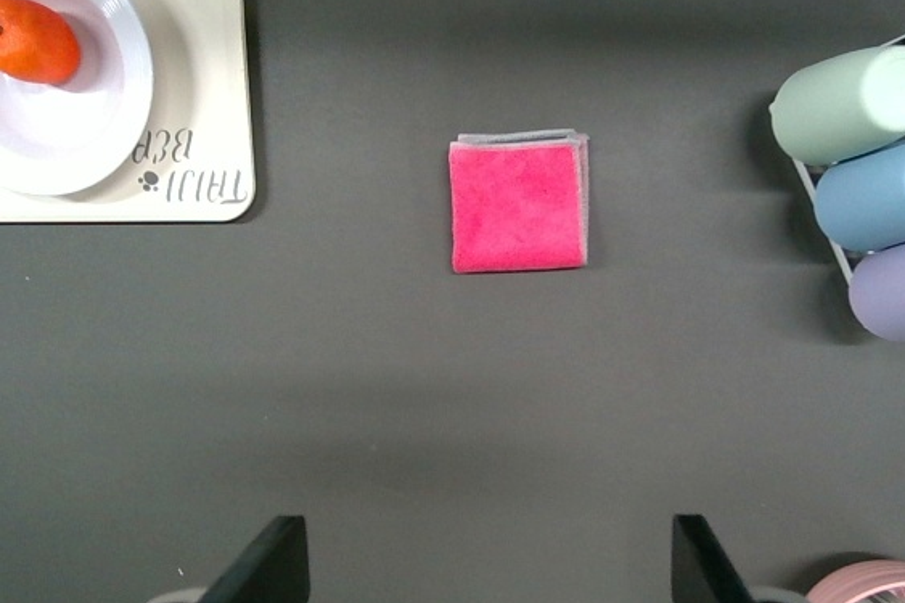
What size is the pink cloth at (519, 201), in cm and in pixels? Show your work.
Physical span ≈ 11.9 cm
Edge pixels: (517, 134), (522, 269)
Span in pixels = sqrt((522 - 517)^2 + (269 - 134)^2) = 135 px
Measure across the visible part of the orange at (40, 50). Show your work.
Physical span ≈ 6.4 cm
Edge pixels: (40, 4), (40, 82)
Span in pixels = 82 - 4 = 78 px
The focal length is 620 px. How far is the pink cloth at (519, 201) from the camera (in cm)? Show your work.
Depth = focal length * physical span / span in pixels = 620 * 11.9 / 135 = 54.7 cm
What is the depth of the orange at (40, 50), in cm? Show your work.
Depth = focal length * physical span / span in pixels = 620 * 6.4 / 78 = 50.9 cm
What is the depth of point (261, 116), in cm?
57.3
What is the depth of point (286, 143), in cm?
57.5
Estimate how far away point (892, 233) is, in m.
0.43
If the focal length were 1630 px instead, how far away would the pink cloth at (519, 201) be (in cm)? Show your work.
Depth = focal length * physical span / span in pixels = 1630 * 11.9 / 135 = 143.7 cm
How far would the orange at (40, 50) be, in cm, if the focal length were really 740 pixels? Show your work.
Depth = focal length * physical span / span in pixels = 740 * 6.4 / 78 = 60.7 cm
